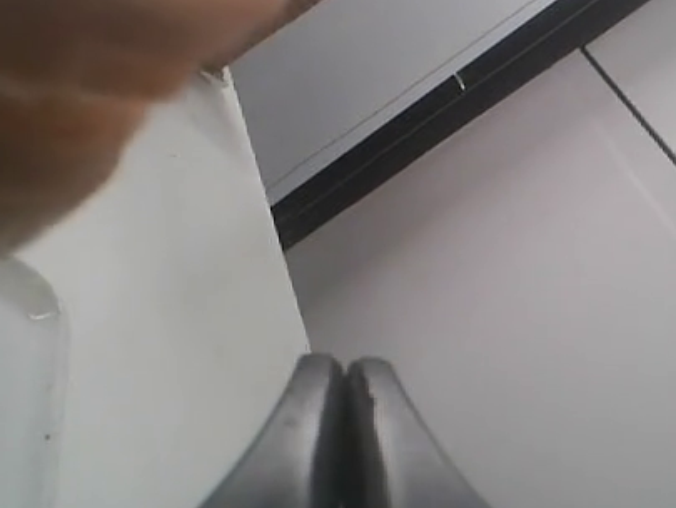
**Question:** Point [453, 94] vs point [610, 385]: is the first one farther from the camera? Return a boolean.
**Answer:** true

**Question:** What depth would a depth sensor at the camera report for point [548, 102]?
**Answer:** approx. 1.35 meters

**Question:** Judging from the image, how far is point [453, 94] from point [449, 157]?
**Answer:** approx. 0.11 meters

**Question:** In this picture, how far from the camera is point [449, 157]?
**Answer:** approx. 1.41 meters

**Question:** Measure how far point [69, 398] and point [610, 385] are from each other.
**Answer:** approx. 0.80 meters

**Question:** Which is nearer to us in this shot, point [653, 457] or point [414, 370]?
**Answer:** point [653, 457]

**Question:** How distant is point [414, 370] from point [653, 457]?
**Answer:** approx. 0.35 meters

**Question:** How much distance separates the camera from point [69, 398]?
**Answer:** approx. 0.41 meters

